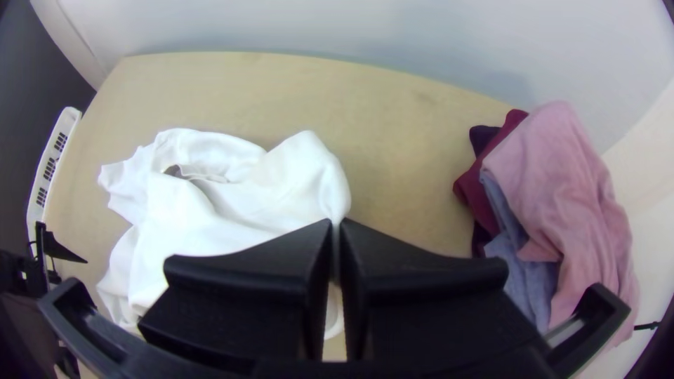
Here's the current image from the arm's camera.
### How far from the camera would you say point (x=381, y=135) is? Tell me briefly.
Somewhere near 30 cm.

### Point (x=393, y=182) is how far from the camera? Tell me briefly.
Close to 27 cm.

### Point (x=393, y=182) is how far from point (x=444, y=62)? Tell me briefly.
25 cm or so.

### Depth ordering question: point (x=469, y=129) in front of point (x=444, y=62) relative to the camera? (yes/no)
yes

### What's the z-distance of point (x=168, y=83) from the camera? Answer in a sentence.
It's about 39 cm away.

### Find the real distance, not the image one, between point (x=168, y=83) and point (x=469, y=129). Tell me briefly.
About 55 cm.

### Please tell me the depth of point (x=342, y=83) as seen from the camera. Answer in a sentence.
The camera is 34 cm from point (x=342, y=83).

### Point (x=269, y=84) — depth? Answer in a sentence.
The camera is 35 cm from point (x=269, y=84).

